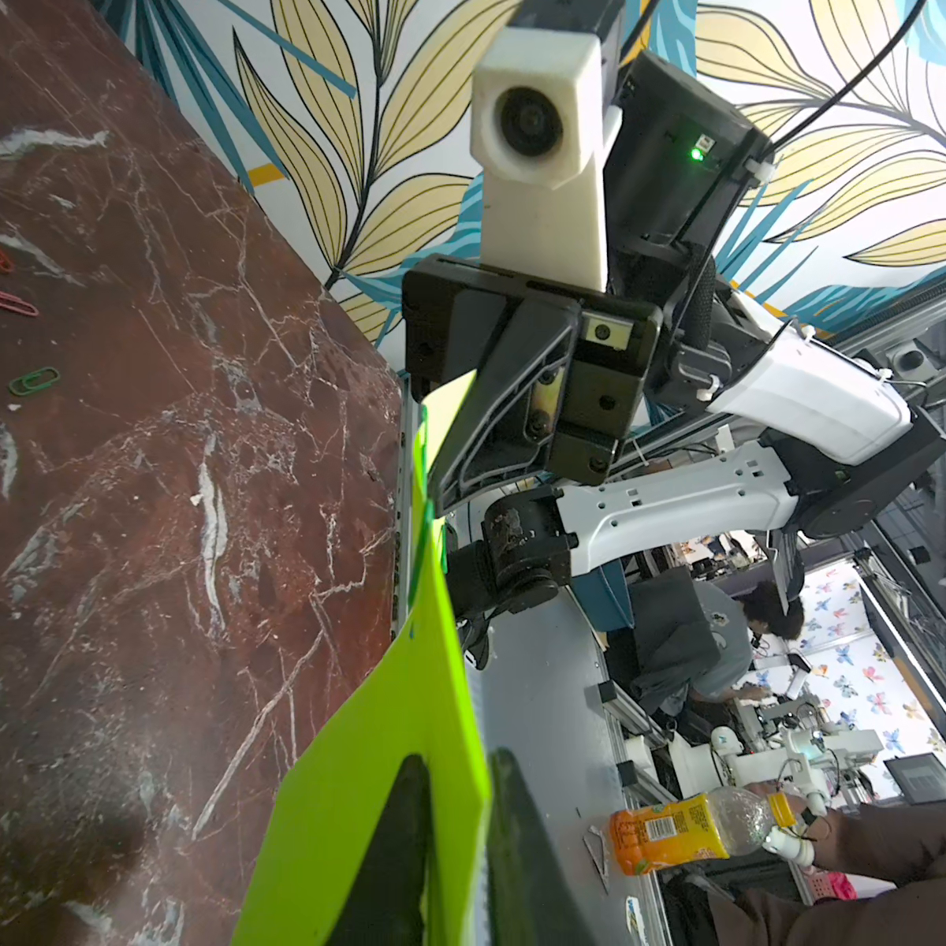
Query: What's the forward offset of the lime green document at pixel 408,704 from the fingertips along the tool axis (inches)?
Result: 0.5 in
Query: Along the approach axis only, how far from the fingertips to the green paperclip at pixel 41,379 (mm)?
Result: 205 mm
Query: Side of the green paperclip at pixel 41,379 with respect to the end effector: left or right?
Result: Left
